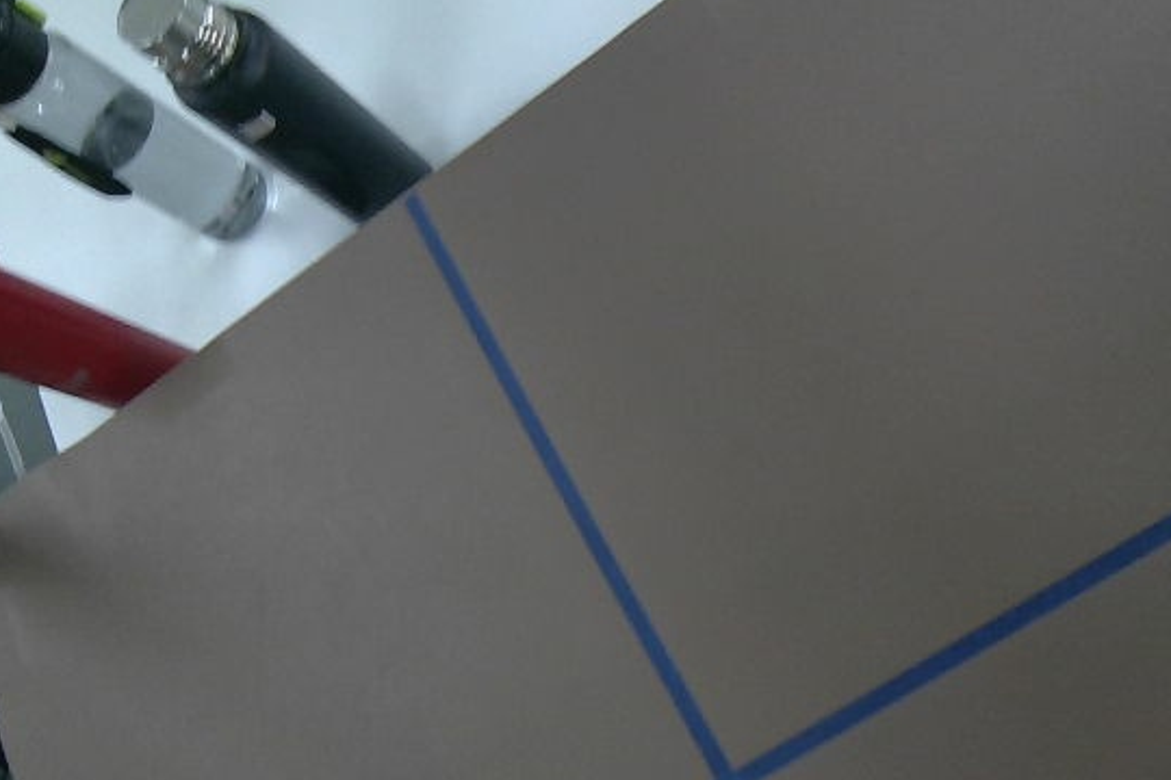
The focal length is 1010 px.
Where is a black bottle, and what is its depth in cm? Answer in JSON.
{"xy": [235, 72], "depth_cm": 51.0}
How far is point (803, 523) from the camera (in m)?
0.444
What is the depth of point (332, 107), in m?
0.545
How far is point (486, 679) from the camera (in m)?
0.479
